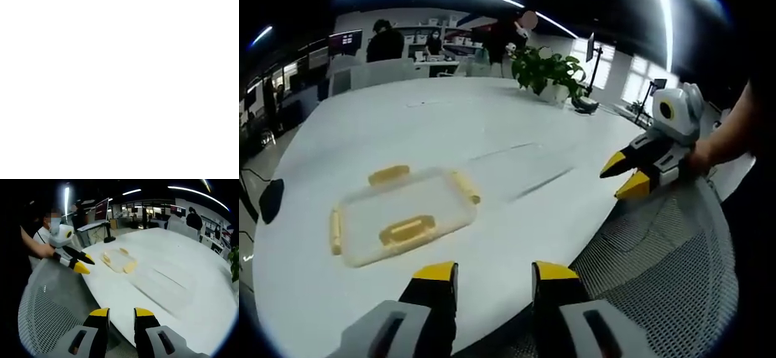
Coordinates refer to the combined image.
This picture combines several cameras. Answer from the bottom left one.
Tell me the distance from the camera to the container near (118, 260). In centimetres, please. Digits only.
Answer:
35.3
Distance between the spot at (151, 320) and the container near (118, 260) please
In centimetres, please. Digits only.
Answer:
30.4
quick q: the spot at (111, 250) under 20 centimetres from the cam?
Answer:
No.
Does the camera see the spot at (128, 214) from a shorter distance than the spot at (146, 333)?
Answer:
No.
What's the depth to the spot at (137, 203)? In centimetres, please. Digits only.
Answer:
357.1
